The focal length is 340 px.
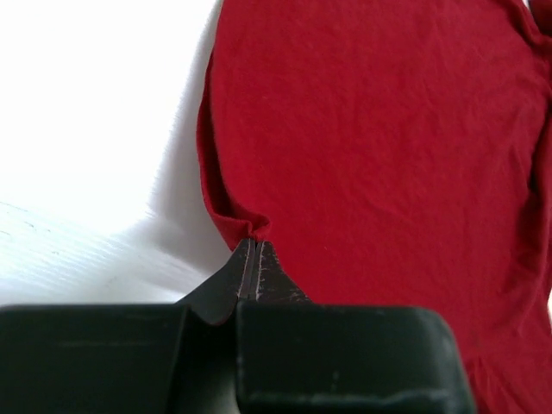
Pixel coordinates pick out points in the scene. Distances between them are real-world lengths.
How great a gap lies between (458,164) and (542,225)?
0.451ft

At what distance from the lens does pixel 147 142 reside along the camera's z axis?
0.199 metres

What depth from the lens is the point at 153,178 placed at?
0.202 m

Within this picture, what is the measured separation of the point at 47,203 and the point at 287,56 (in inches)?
7.25

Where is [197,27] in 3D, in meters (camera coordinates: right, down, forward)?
(-0.045, -0.116, 0.213)

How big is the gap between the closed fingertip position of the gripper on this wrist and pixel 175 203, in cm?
8.3

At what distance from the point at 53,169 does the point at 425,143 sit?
291 millimetres

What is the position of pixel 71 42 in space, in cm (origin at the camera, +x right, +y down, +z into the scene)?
(-10.5, -8.8, 17.7)

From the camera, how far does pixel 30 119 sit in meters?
0.169

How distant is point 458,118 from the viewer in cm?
33.2

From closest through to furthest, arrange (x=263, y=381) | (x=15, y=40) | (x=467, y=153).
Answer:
(x=263, y=381) → (x=15, y=40) → (x=467, y=153)

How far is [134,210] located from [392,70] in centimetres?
24.4

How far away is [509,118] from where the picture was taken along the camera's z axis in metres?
0.371

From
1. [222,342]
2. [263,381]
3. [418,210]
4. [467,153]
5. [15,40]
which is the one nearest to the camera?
[263,381]

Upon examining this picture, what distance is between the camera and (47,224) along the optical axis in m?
0.174

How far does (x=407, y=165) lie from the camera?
296mm

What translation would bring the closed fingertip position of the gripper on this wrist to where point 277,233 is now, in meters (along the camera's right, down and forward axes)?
(0.011, -0.001, 0.087)

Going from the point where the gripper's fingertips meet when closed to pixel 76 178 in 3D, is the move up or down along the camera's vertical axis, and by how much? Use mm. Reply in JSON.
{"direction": "up", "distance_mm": 34}

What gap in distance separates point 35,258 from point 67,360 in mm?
174

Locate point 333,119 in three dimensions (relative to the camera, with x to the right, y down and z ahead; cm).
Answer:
(5.0, -7.1, 26.4)

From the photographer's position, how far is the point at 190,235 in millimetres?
216

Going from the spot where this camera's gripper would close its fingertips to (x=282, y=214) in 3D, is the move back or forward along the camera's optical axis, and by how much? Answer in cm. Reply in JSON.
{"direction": "forward", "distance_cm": 9.0}

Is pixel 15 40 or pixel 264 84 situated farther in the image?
pixel 264 84

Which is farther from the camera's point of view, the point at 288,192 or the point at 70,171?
the point at 288,192

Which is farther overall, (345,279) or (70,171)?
(345,279)

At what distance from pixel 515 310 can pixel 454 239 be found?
0.365 ft

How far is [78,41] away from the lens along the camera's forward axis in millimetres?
178
